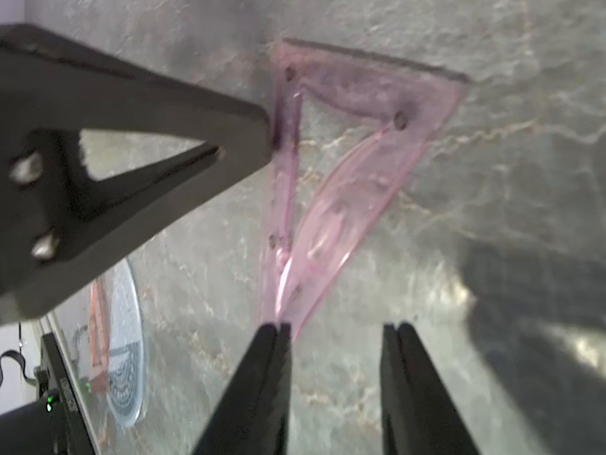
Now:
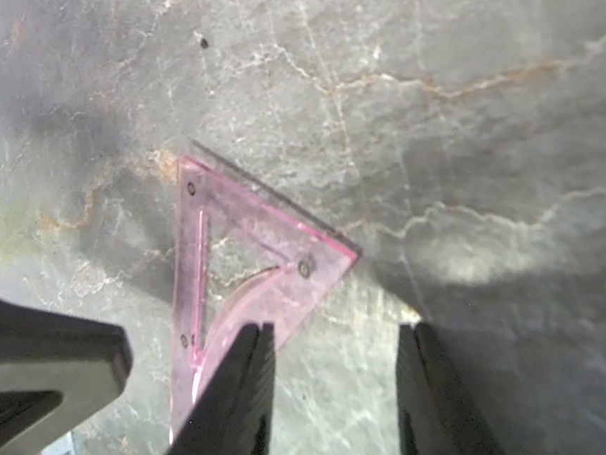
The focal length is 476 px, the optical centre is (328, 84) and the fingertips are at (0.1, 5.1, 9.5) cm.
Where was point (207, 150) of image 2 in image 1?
[330, 42]
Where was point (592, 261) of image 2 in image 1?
out of view
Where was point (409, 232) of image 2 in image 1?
[603, 137]
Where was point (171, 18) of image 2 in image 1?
out of view
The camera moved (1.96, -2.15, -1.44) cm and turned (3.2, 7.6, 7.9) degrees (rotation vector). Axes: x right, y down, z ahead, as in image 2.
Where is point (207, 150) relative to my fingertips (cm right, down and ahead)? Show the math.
Same point in image 1: (330, 42)
Lens distortion: small, but non-square pixels can throw off triangulation
Depth ≈ 14.7 cm
Right of the camera ≈ -3.8 cm
Down from the camera ≈ 1.9 cm
Offset = (right, down, depth) − fingertips = (-3.8, 1.9, 14.7) − (0.1, 5.1, 9.5) = (-3.9, -3.2, 5.2) cm
Between the fingers? no
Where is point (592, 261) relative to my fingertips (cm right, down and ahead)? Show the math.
Same point in image 1: out of view, so can't triangulate
Depth ≈ 7.7 cm
Right of the camera ≈ 4.3 cm
Down from the camera ≈ 2.7 cm
Offset = (right, down, depth) − fingertips = (4.3, 2.7, 7.7) − (0.1, 5.1, 9.5) = (4.2, -2.4, -1.8) cm
Between the fingers? no
